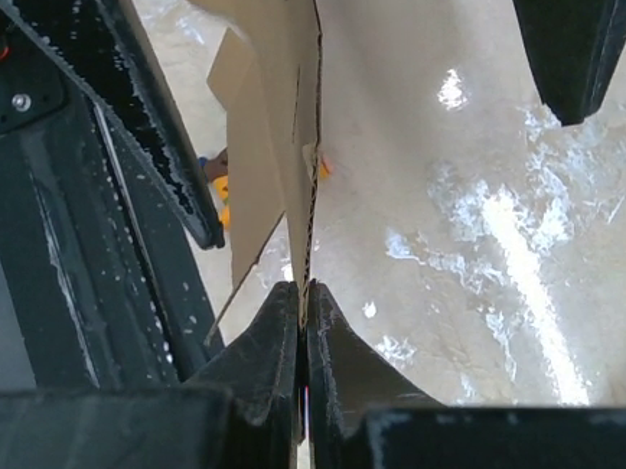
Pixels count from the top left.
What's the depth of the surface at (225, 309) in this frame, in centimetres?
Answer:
around 40.6 centimetres
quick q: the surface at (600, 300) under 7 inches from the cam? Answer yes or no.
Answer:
no
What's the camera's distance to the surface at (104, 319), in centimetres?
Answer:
around 42.3 centimetres
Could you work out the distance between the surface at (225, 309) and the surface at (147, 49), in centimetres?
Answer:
around 33.4 centimetres
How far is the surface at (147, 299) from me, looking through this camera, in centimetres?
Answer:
around 42.0 centimetres
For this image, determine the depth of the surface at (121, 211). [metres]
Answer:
around 0.426 metres
